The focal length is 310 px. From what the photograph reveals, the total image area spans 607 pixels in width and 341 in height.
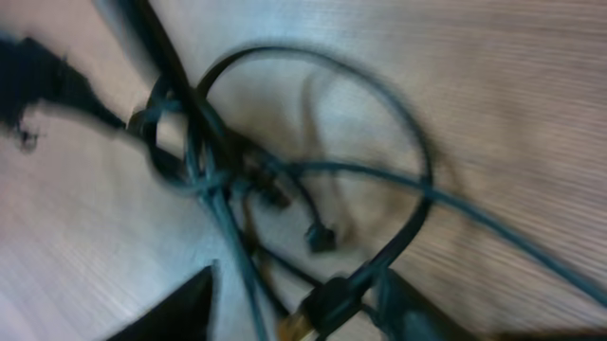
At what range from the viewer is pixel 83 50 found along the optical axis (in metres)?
0.27

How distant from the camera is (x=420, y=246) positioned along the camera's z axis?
147mm

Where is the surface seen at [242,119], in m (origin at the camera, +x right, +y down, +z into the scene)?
(-0.037, -0.032, 0.194)

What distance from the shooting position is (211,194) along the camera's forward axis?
11.7 cm

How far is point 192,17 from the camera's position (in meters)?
0.21

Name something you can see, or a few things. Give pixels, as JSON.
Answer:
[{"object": "cables", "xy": [205, 175]}]

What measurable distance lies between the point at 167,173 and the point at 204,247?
9.4 cm

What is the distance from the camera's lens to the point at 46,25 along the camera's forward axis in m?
0.30

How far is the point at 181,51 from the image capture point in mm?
218

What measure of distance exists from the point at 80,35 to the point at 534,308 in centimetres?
37.6

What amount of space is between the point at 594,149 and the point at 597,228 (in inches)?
1.23

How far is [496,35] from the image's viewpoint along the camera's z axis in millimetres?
134

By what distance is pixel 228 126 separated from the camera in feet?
0.65

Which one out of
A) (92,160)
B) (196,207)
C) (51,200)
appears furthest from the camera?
(51,200)

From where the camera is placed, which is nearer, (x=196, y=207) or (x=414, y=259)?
(x=414, y=259)

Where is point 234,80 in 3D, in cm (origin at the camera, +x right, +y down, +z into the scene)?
(-4.2, -5.7, 19.7)

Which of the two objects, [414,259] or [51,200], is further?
[51,200]

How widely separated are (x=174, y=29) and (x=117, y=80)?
0.07 meters
